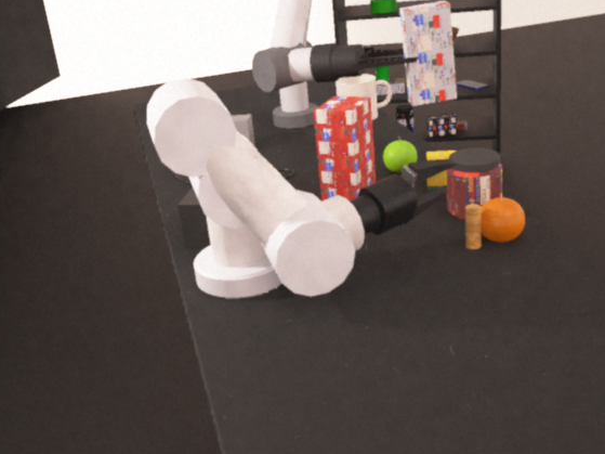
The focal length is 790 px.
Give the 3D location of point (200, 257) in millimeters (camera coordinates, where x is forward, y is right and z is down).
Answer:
(1133, -147, 44)

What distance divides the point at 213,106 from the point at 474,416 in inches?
18.87

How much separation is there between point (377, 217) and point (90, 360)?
156.4 centimetres

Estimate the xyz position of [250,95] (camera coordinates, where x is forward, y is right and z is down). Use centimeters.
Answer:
(210.5, -13.9, -35.0)

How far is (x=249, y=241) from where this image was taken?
1079 mm

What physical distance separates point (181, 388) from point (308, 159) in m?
0.922

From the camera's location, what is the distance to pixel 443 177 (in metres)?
1.361

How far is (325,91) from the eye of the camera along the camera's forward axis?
2.068 m

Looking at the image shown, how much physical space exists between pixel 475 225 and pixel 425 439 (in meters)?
0.432

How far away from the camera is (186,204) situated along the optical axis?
1.219m

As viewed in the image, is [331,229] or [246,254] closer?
[331,229]

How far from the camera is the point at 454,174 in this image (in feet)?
4.019

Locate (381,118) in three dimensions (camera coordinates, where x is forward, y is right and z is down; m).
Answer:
(1.795, 0.179, -0.246)

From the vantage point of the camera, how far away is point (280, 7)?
156.0cm

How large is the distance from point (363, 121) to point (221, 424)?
633 millimetres

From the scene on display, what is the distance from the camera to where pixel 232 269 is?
1088 mm

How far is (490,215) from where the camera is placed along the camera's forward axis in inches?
44.68

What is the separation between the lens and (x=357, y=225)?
3.406ft

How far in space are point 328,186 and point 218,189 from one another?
34.7cm
